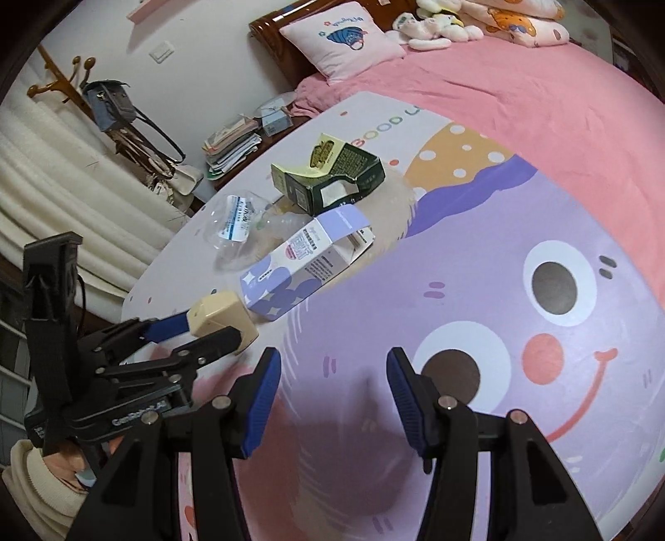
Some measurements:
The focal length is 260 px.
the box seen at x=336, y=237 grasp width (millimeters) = 45
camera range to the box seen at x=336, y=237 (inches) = 7.1
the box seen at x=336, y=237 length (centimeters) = 11.3
